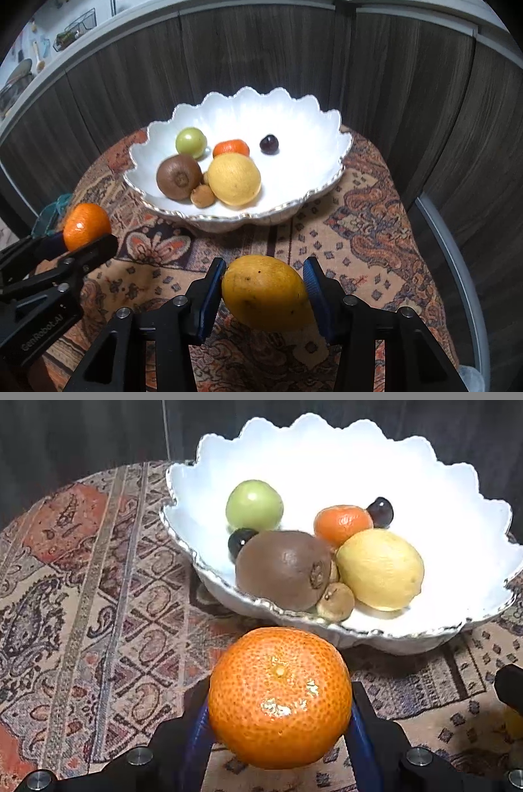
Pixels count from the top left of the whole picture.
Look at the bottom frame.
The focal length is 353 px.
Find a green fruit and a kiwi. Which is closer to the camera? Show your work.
Green fruit: at (253, 506), depth ≈ 26.4 cm
Kiwi: at (283, 570), depth ≈ 20.7 cm
Comparison: 20.7 < 26.4
Answer: kiwi
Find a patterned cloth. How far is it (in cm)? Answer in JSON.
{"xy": [54, 614], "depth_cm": 23.4}
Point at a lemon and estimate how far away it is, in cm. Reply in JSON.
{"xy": [381, 570], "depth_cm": 21.8}
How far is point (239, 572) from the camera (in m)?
0.223
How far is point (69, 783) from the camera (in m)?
0.067
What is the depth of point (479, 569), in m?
0.251
